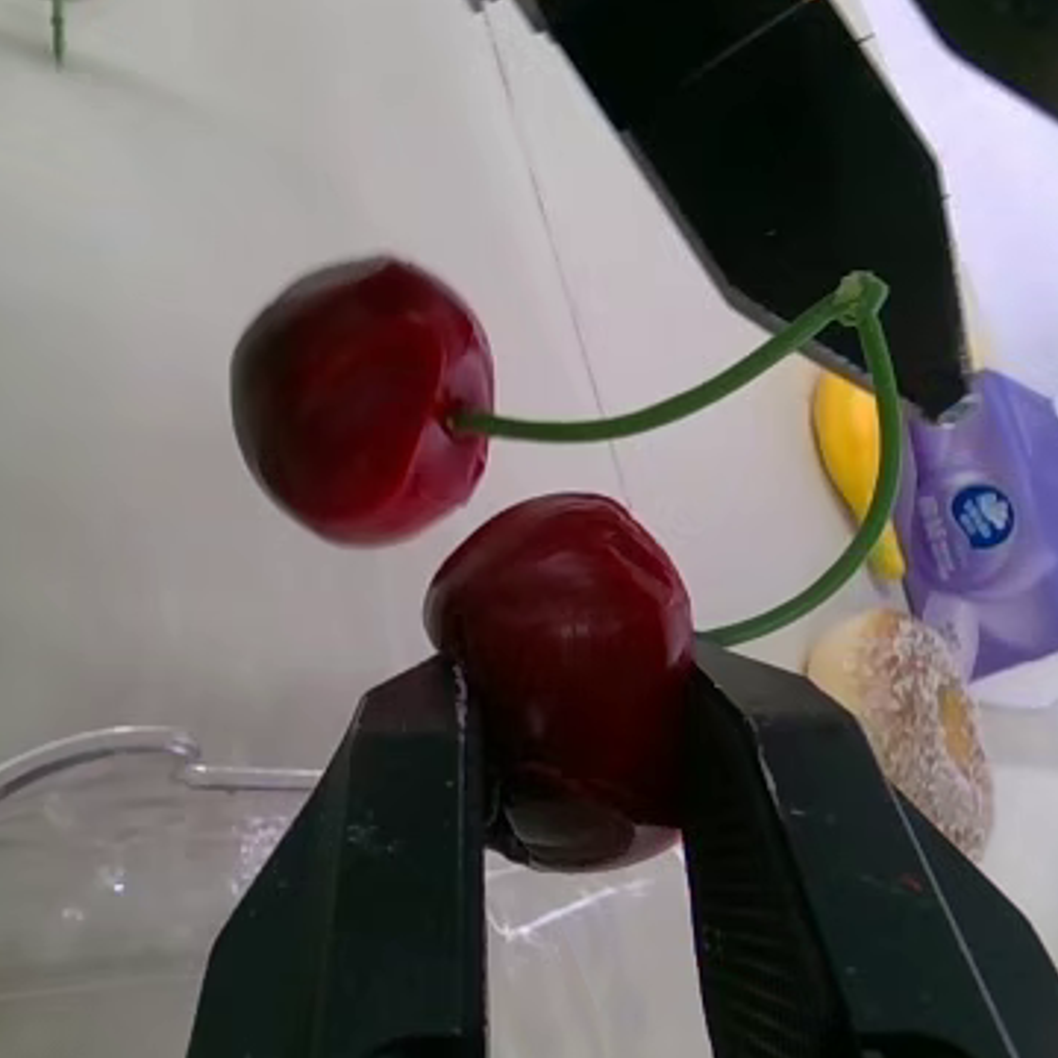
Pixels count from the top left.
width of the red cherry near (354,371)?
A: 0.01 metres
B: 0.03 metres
B
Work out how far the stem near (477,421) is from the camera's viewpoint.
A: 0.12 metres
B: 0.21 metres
A
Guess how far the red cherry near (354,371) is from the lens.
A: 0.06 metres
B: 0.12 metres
B
